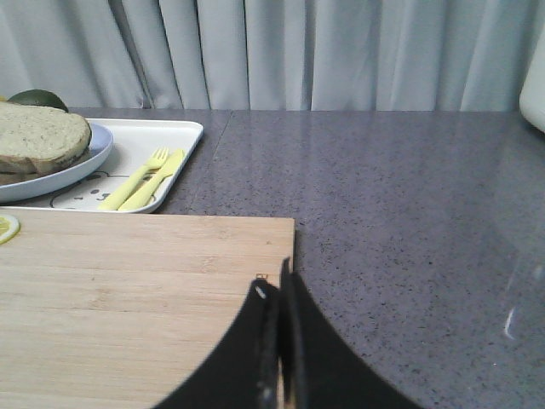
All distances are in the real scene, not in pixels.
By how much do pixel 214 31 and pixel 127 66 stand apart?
16.2 centimetres

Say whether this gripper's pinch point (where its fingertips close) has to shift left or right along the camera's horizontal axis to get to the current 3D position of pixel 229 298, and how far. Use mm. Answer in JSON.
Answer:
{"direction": "left", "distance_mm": 33}

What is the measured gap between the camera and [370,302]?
1.102 feet

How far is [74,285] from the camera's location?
33.2 cm

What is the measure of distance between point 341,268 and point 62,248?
24.8 centimetres

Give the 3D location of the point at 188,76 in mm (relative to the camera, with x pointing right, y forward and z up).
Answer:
(-140, 723, 203)

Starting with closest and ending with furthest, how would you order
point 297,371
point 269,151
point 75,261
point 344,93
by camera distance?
point 297,371, point 75,261, point 269,151, point 344,93

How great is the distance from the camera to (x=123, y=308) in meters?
0.310

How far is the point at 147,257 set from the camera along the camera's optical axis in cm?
36.1

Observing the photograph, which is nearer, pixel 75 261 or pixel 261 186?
pixel 75 261

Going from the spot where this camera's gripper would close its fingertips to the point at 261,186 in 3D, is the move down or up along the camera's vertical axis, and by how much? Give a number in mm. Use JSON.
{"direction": "up", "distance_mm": 42}

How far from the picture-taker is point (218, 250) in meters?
0.367

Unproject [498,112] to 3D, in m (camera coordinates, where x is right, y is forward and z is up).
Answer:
(0.388, 0.719, 0.140)

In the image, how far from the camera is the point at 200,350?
27.6 cm

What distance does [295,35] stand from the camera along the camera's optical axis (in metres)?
0.671

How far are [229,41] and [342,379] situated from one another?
68.0cm

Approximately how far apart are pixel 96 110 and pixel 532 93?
2.301 ft

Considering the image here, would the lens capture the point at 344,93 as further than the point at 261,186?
Yes

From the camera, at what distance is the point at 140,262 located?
35.6 centimetres

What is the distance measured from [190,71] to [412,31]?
0.364m

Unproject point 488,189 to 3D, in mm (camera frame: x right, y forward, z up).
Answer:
(254, 491, 6)

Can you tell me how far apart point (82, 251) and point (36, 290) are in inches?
1.98

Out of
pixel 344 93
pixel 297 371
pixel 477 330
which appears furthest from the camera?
pixel 344 93

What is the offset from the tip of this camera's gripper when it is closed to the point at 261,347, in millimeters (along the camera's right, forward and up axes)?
(-5, -37, 3)

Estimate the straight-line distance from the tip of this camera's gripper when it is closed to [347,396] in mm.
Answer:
54

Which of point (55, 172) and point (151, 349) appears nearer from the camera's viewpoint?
point (151, 349)

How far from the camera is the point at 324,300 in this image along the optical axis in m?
0.337
